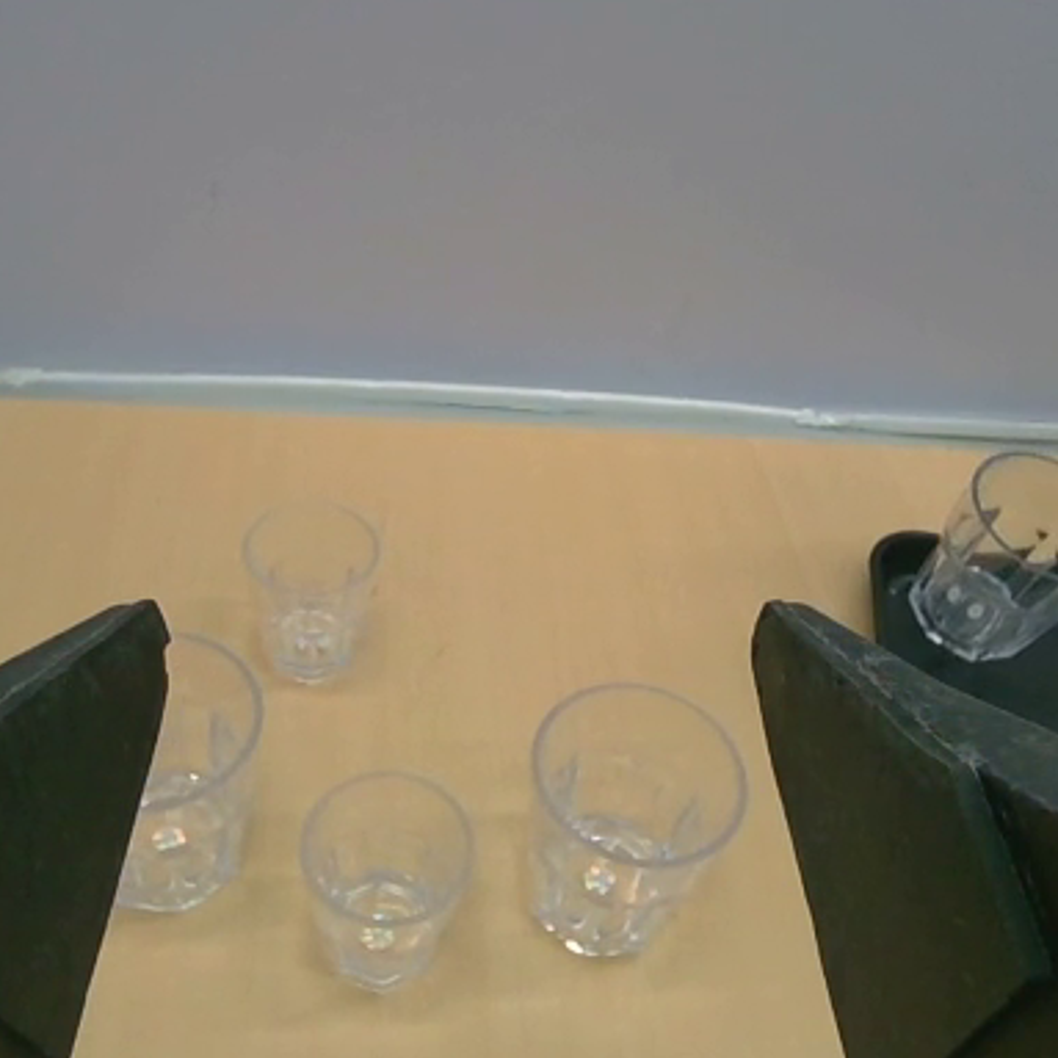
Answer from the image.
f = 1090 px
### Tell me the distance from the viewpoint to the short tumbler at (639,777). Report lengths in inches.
18.2

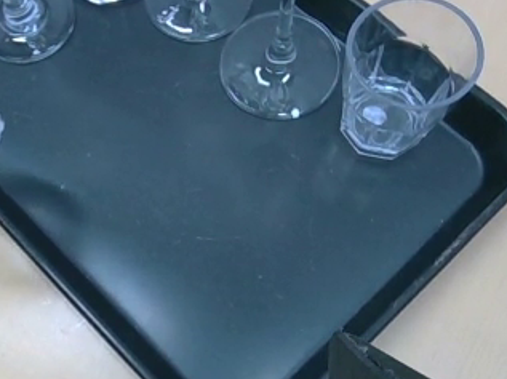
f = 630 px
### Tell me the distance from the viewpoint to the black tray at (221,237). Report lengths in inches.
14.1

